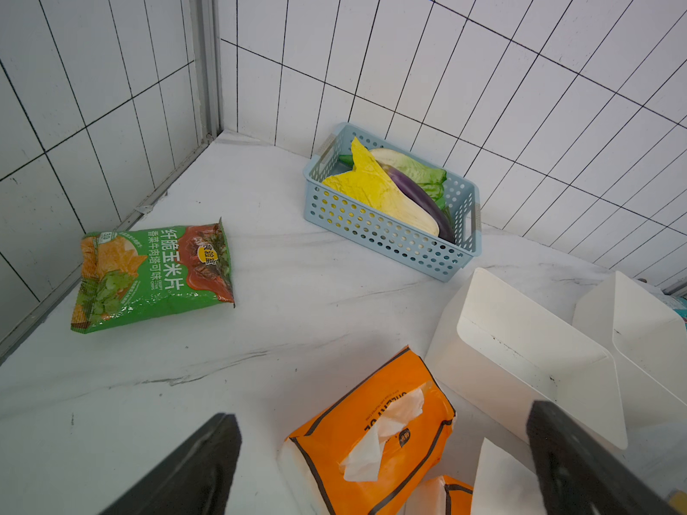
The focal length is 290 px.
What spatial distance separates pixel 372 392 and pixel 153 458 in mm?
196

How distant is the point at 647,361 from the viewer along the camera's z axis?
463 millimetres

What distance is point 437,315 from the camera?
0.44 metres

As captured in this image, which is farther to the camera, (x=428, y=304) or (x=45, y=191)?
(x=428, y=304)

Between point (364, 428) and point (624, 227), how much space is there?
0.76 metres

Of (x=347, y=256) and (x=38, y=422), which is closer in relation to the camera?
(x=38, y=422)

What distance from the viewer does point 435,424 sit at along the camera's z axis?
0.893ft

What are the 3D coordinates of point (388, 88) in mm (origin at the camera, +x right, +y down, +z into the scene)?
(82, -280, 509)

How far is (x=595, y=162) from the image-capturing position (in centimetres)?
53.5

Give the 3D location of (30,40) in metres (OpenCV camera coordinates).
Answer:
(-0.271, -0.177, 0.277)

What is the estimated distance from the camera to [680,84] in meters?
0.43

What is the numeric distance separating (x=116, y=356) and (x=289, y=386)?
16.9 cm

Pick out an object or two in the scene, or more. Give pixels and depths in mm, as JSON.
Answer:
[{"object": "green snack bag", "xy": [152, 277], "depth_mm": 320}]

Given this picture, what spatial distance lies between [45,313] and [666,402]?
0.77 meters

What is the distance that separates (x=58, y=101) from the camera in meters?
0.31

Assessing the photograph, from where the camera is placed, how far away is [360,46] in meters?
0.47

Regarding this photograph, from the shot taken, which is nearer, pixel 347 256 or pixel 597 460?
pixel 597 460

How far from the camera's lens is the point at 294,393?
12.58 inches
